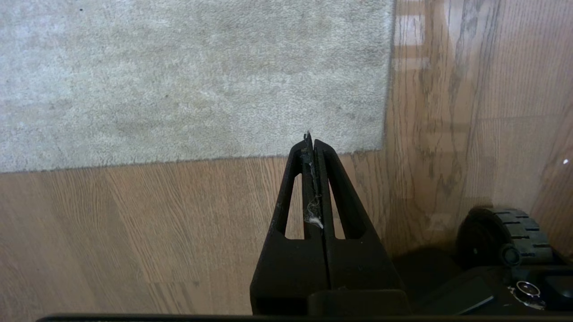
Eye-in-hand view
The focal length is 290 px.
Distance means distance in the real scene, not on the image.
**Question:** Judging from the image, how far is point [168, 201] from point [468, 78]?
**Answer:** Approximately 54.3 centimeters.

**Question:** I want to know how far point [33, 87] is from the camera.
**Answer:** Approximately 45.3 centimeters.

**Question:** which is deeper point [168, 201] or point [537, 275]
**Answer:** Point [168, 201].

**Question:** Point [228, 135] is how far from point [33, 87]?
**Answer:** Approximately 31.6 centimeters.

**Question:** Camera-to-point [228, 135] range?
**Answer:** Approximately 47.0 centimeters.

